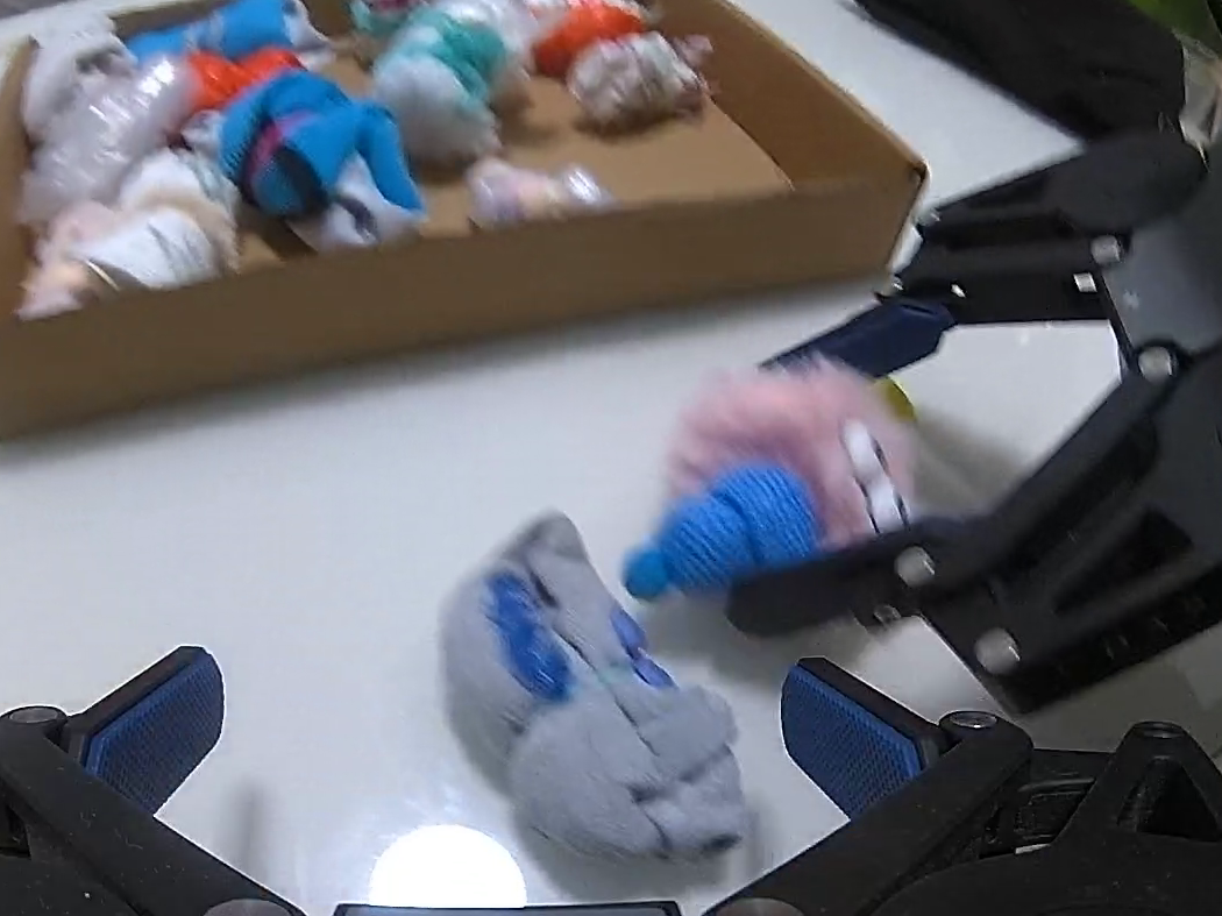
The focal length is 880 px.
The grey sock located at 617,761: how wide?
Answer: 3.8 centimeters
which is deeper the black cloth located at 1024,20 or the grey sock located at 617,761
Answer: the black cloth
